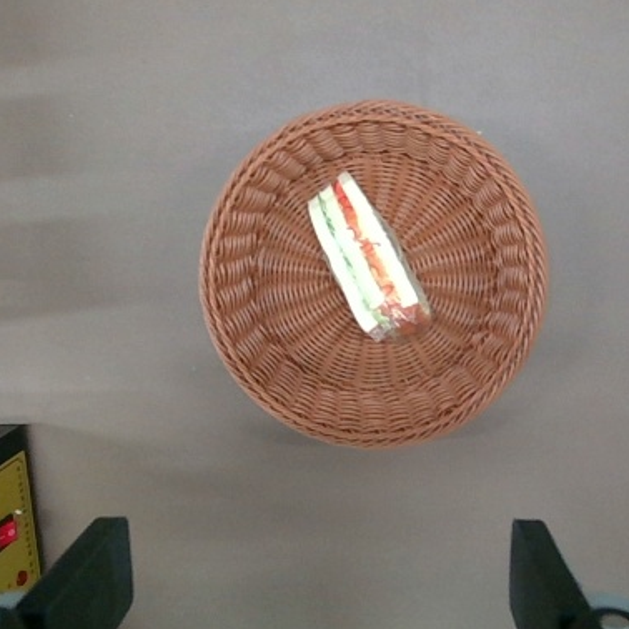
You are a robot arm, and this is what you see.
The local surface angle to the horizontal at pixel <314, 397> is 53°.
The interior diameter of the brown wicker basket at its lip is 275mm.
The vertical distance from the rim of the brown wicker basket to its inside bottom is 46mm.
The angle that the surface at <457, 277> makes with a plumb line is 89°.
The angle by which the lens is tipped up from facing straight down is 11°.
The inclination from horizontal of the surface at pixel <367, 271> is 39°.
